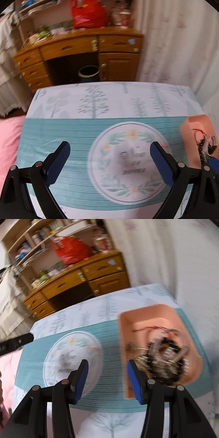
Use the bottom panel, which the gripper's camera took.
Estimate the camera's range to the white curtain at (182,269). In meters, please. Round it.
approx. 0.16 m
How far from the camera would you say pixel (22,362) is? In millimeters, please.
approx. 314 mm
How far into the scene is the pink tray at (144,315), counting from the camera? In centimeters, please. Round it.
approx. 24 cm
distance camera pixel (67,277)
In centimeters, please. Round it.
approx. 79 cm
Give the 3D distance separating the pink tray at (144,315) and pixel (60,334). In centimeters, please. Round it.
approx. 27 cm
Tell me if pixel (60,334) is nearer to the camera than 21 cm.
nope
